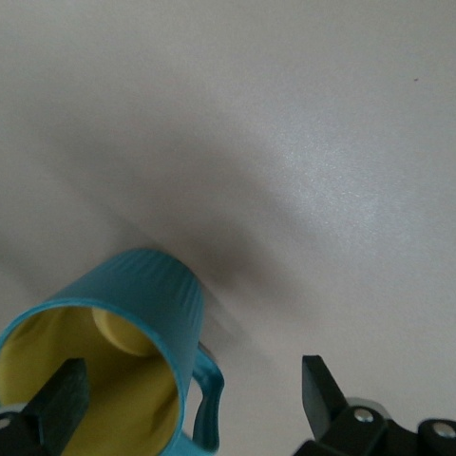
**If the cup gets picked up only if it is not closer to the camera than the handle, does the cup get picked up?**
no

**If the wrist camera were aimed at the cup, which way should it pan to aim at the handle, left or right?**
right

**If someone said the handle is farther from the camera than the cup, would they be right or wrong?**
right

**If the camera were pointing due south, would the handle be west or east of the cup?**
west

